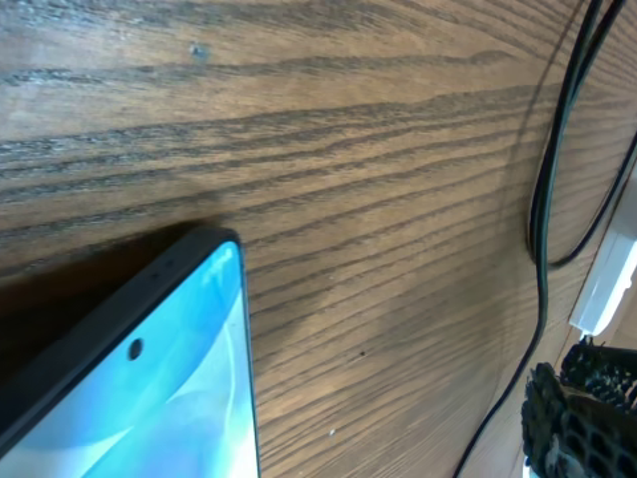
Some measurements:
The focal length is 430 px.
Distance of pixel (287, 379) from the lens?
roughly 142 millimeters
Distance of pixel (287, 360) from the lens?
roughly 139 millimeters
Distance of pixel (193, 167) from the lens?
roughly 92 millimeters
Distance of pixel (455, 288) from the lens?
roughly 206 millimeters
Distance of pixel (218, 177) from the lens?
roughly 97 millimeters
